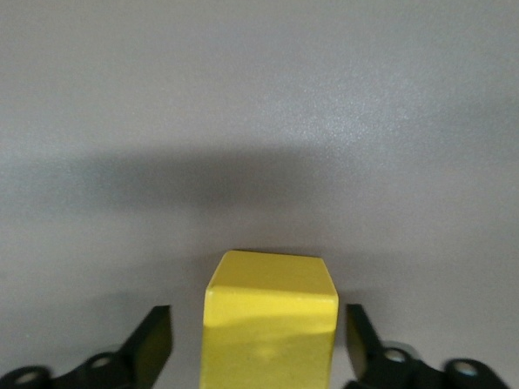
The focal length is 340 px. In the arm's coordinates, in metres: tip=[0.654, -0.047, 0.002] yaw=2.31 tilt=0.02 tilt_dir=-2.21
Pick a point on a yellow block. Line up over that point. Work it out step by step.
Yellow block: at (270, 316)
Where the gripper would land: (258, 314)
Error right in the picture ≈ 0.006 m
Error up in the picture ≈ 0.017 m
Picture right, in the arm's axes = (cos(yaw), sin(yaw)) = (cos(2.31), sin(2.31)) = (-0.674, 0.739)
Picture up, in the arm's axes = (-sin(yaw), cos(yaw)) = (-0.739, -0.674)
Move = error right × picture right + error up × picture up = 0.006 × (-0.674, 0.739) + 0.017 × (-0.739, -0.674) = (-0.017, -0.007) m
New position = tip + move = (0.654, -0.047) + (-0.017, -0.007) = (0.637, -0.054) m
Distance to move = √((-0.017)² + (-0.007)²) = 0.018 m
Lined up before the move (within 0.02 m)? 0.018 < 0.02, so yes
